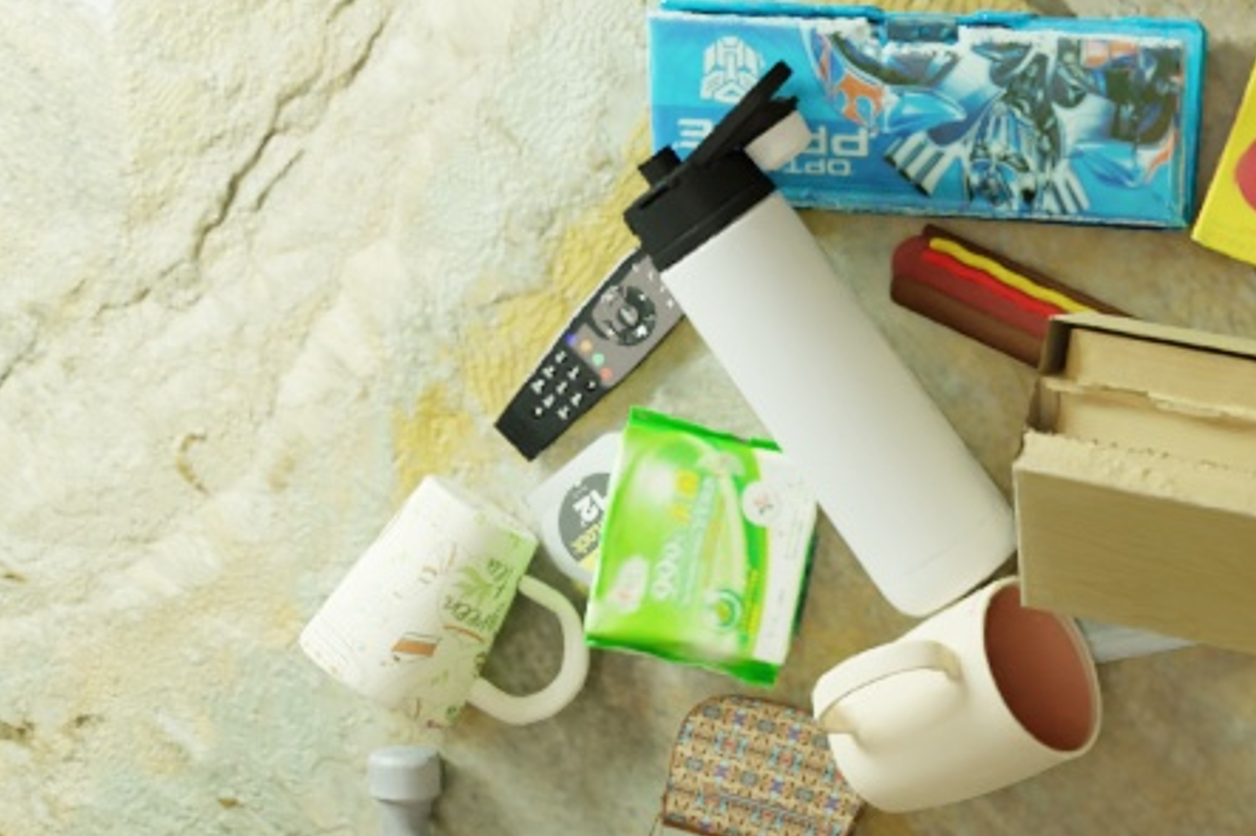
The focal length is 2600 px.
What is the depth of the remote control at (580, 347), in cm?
120.7
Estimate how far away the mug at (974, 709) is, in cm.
114.4
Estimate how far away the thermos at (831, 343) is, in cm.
113.5
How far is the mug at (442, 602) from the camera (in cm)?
120.8
